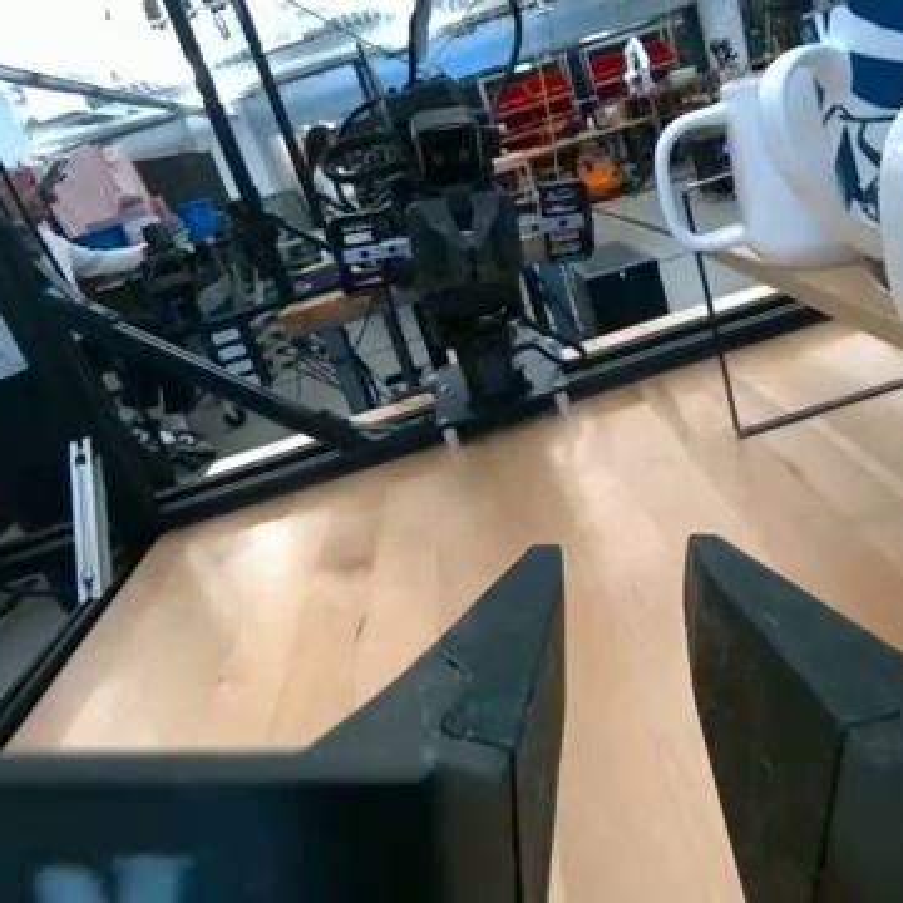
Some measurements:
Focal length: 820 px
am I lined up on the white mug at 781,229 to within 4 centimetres Nope.
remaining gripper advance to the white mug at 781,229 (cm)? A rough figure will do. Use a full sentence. In the pointing direction, the distance still to close between the jaws and the white mug at 781,229 is 30 centimetres.
